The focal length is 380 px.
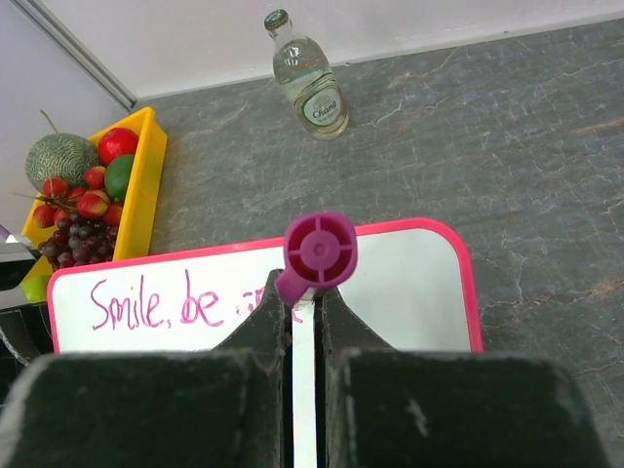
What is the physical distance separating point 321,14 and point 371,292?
51.2 centimetres

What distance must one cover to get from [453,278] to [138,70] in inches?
33.04

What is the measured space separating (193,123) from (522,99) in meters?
0.53

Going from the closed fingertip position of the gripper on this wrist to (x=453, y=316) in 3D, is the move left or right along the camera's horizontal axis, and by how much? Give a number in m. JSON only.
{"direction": "right", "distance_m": 0.075}

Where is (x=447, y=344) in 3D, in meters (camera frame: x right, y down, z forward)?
(0.070, 0.056, 0.193)

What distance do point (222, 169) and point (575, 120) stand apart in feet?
1.50

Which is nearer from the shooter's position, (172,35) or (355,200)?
(355,200)

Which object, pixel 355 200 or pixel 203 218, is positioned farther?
pixel 203 218

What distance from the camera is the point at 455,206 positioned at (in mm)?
395

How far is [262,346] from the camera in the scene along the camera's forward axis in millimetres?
85

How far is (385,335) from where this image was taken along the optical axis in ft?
0.68

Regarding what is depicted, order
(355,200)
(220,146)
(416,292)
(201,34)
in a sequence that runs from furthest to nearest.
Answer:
(201,34)
(220,146)
(355,200)
(416,292)

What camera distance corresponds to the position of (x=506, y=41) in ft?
1.57

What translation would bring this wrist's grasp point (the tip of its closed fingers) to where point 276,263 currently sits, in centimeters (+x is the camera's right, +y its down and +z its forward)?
(-1.9, 0.0, 8.9)

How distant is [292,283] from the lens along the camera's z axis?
0.08 metres

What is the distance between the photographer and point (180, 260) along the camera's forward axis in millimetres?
271

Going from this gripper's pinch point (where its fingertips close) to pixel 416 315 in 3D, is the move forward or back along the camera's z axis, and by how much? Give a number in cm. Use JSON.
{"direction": "forward", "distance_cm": 5.0}

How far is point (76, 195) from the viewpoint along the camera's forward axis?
1.978 feet

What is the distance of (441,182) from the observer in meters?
0.42

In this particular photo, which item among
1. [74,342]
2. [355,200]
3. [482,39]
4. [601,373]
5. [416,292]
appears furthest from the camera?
[482,39]

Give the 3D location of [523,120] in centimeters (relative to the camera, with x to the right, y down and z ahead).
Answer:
(23.2, -12.5, 41.2)

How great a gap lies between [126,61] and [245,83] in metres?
0.30

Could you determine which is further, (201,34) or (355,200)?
(201,34)

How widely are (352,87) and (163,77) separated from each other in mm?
461

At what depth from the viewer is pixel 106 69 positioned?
82.8cm

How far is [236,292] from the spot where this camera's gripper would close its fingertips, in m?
0.11

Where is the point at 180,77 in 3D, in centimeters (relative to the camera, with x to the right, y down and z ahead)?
(-26.9, -32.6, 78.7)
